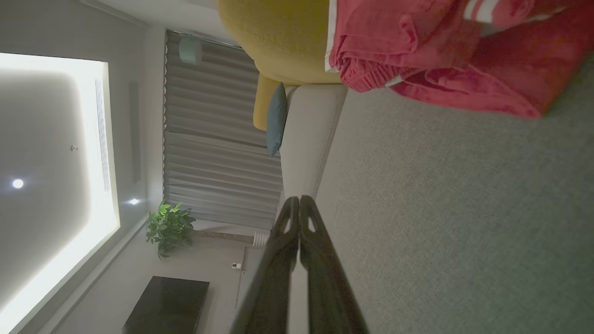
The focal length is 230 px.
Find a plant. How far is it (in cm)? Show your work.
Pixel: (170, 228)
Opposite edges: (158, 208), (179, 245)
Span in the image = sqrt((179 - 158)^2 + (245 - 208)^2) = 43 px
Actual span ≈ 67.0 cm
Depth = focal length * actual span / span in the image = 230 * 67.0 / 43 = 358.4 cm
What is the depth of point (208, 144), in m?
3.82
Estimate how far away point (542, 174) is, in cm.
10.7
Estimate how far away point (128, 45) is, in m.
2.82
